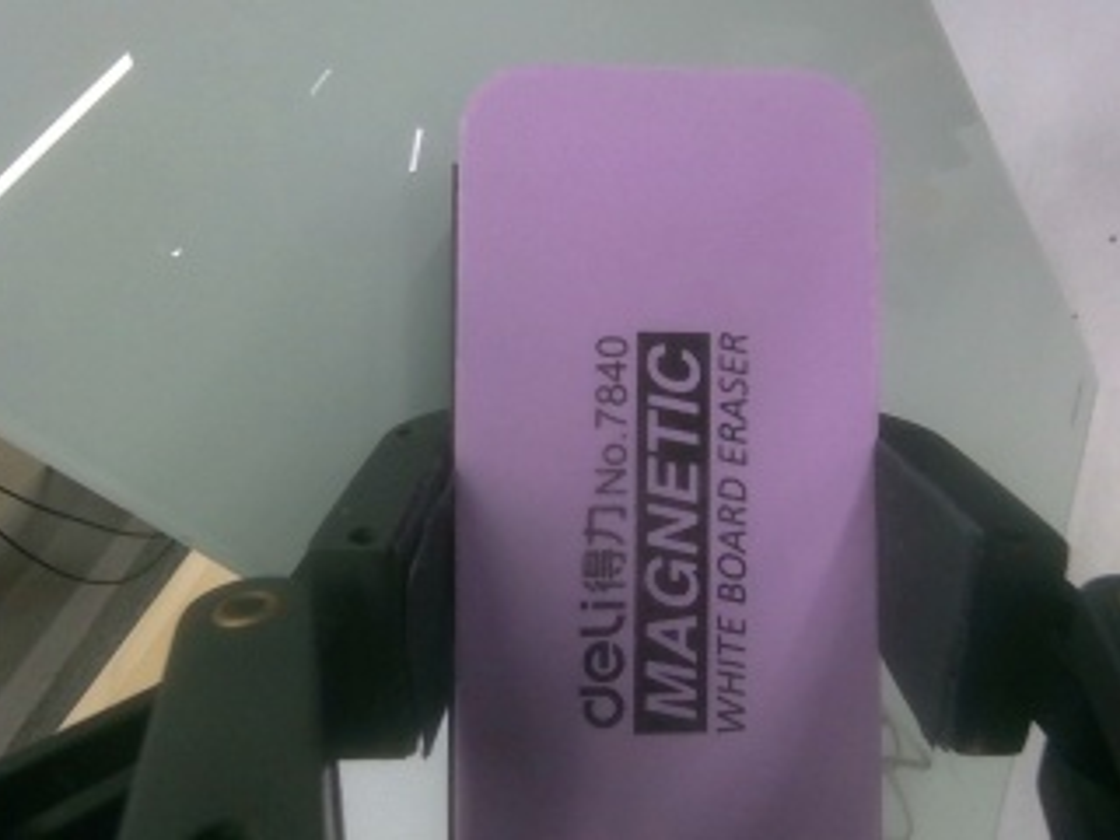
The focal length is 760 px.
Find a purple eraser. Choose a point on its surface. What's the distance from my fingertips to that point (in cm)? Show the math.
Where the fingertips would meet: pixel (646, 470), depth ~ 11.4 cm
Purple eraser: pixel (670, 365), depth ~ 8.6 cm
Ahead = object depth - fingertip depth = 8.6 - 11.4 = -2.8 cm
Right of the fingertips ~ 0.0 cm
Down from the fingertips ~ -1.4 cm
Straight-line distance = sqrt(ahead**2 + right**2 + down**2) = sqrt((-2.8)**2 + 0.0**2 + (-1.4)**2) = 3.1 cm
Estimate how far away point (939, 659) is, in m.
0.074
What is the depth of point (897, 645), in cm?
8.2
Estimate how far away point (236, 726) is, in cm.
5.4
